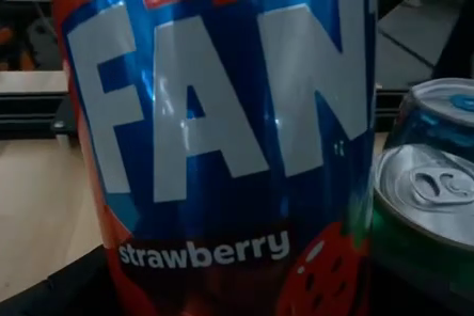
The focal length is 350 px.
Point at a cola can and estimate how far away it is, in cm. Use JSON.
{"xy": [222, 84], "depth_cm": 5.8}
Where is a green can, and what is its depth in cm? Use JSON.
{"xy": [457, 223], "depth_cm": 11.1}
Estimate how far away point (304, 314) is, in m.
0.069
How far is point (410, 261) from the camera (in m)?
0.114
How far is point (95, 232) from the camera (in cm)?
27.2
